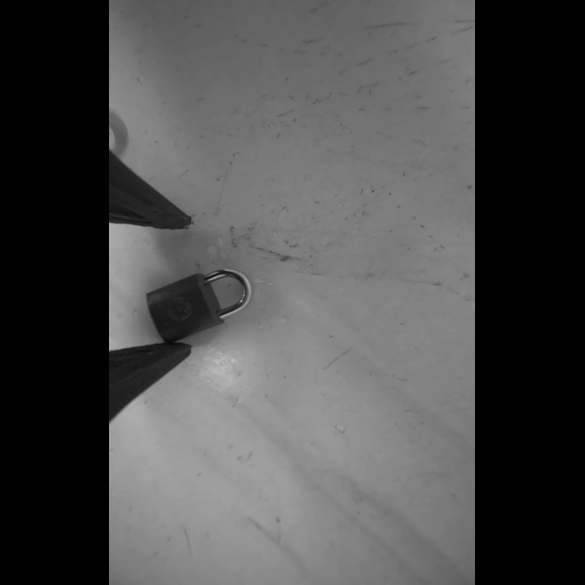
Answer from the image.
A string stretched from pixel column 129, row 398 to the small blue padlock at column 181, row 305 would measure 3.8 cm.
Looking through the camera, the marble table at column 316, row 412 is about 9.2 cm away.
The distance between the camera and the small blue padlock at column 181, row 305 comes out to 9.0 cm.
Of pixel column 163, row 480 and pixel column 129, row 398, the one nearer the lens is pixel column 129, row 398.
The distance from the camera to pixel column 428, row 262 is 9.1 cm.
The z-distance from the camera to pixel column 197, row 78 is 10.3 cm.
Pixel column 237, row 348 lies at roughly 9.7 cm from the camera.
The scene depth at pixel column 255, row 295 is 9.7 cm.
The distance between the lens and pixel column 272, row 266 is 9.7 cm.
